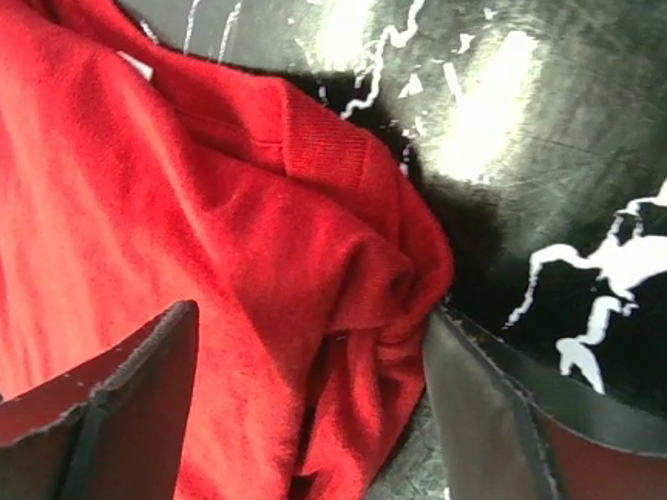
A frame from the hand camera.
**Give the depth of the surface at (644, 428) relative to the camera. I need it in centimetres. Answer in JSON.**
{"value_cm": 7.3}

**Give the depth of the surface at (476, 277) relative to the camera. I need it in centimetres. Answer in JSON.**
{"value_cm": 14.3}

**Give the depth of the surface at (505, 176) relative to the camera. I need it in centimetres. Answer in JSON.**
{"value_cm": 13.1}

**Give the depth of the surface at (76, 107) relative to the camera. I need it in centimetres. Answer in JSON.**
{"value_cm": 18.1}

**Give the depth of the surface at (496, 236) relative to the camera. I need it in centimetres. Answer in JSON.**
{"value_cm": 13.7}

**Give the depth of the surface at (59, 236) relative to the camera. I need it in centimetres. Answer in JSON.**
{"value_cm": 20.4}

